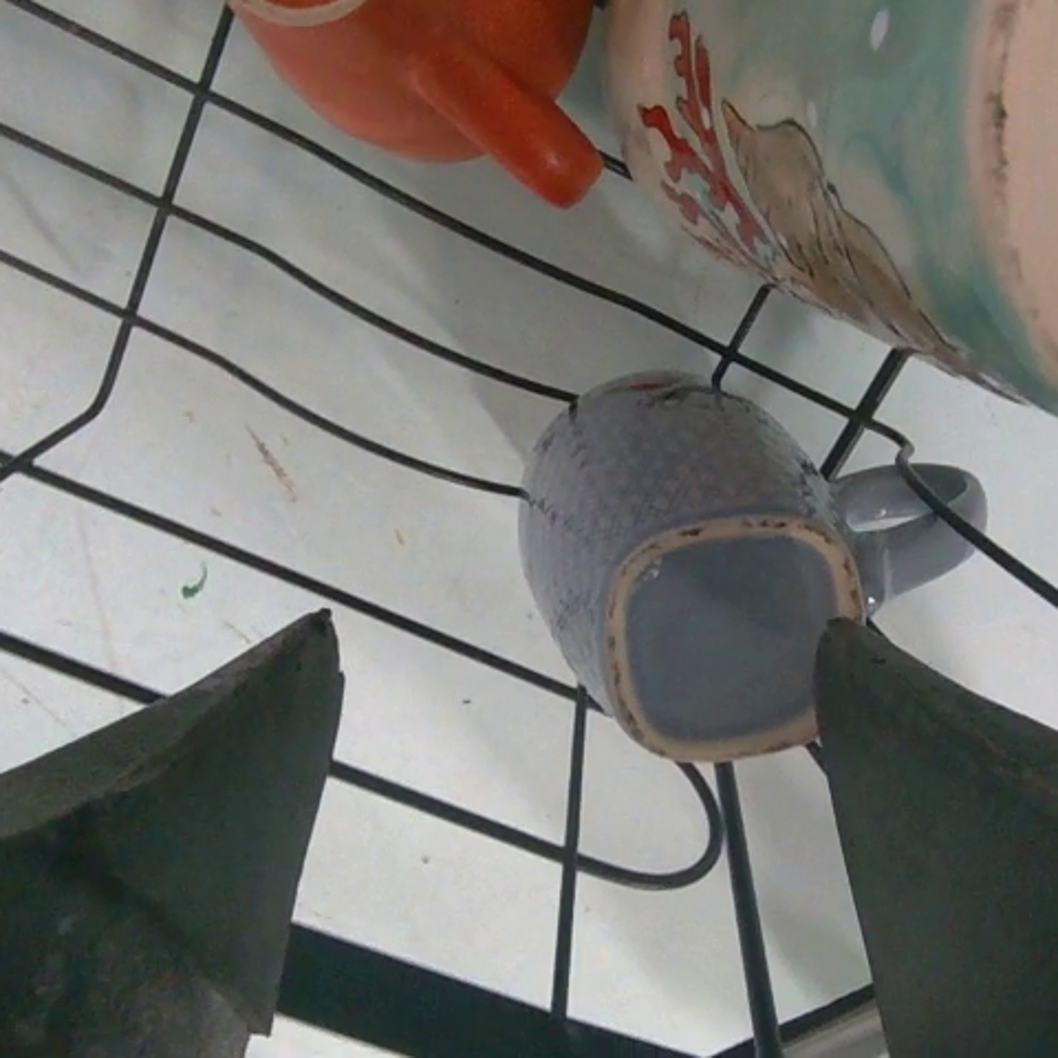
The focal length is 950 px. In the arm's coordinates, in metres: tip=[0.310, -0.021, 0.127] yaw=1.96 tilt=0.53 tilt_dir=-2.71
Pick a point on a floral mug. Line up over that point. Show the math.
Floral mug: pixel (834, 199)
Where the gripper would land: (577, 610)
Error right in the picture ≈ 0.028 m
Error up in the picture ≈ 0.066 m
Picture right, in the arm's axes = (cos(yaw), sin(yaw)) = (cos(1.96), sin(1.96)) = (-0.379, 0.925)
Picture up, in the arm's axes = (-sin(yaw), cos(yaw)) = (-0.925, -0.379)
Move = error right × picture right + error up × picture up = 0.028 × (-0.379, 0.925) + 0.066 × (-0.925, -0.379) = (-0.072, 0.001) m
Target = tip + move = (0.310, -0.021) + (-0.072, 0.001) = (0.238, -0.020) m
Distance to move = √((-0.072)² + 0.001²) = 0.072 m
Lined up to begin with (within 0.02 m)? 0.072 ≥ 0.02, so no
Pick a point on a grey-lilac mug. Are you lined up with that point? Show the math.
Grey-lilac mug: pixel (682, 552)
Where the gripper would land: (577, 610)
Error right in the picture ≈ 0.017 m
Error up in the picture ≈ 0.012 m
Picture right, in the arm's axes = (cos(yaw), sin(yaw)) = (cos(1.96), sin(1.96)) = (-0.379, 0.925)
Picture up, in the arm's axes = (-sin(yaw), cos(yaw)) = (-0.925, -0.379)
Move = error right × picture right + error up × picture up = 0.017 × (-0.379, 0.925) + 0.012 × (-0.925, -0.379) = (-0.018, 0.011) m
Target = tip + move = (0.310, -0.021) + (-0.018, 0.011) = (0.292, -0.010) m
Distance to move = √((-0.018)² + 0.011²) = 0.021 m
Lined up (within 0.02 m)? 0.021 ≥ 0.02, so no
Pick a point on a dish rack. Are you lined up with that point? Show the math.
Dish rack: pixel (162, 210)
Where the gripper would land: (577, 610)
Error right in the picture ≈ -0.107 m
Error up in the picture ≈ 0.059 m
Picture right, in the arm's axes = (cos(yaw), sin(yaw)) = (cos(1.96), sin(1.96)) = (-0.379, 0.925)
Picture up, in the arm's axes = (-sin(yaw), cos(yaw)) = (-0.925, -0.379)
Move = error right × picture right + error up × picture up = -0.107 × (-0.379, 0.925) + 0.059 × (-0.925, -0.379) = (-0.014, -0.121) m
Target = tip + move = (0.310, -0.021) + (-0.014, -0.121) = (0.296, -0.142) m
Distance to move = √((-0.014)² + (-0.121)²) = 0.122 m
Lined up (within 0.02 m)? 0.122 ≥ 0.02, so no
